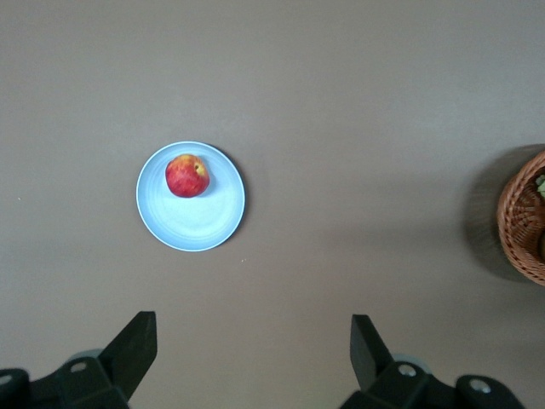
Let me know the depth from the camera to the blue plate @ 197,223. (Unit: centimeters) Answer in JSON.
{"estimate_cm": 62.2}
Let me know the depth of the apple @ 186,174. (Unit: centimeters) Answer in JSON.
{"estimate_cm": 50.3}
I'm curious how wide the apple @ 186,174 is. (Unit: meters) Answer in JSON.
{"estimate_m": 0.064}
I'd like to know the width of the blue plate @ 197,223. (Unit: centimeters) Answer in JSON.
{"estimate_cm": 20.1}
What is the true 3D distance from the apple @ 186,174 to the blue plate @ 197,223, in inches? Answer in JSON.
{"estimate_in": 5.7}
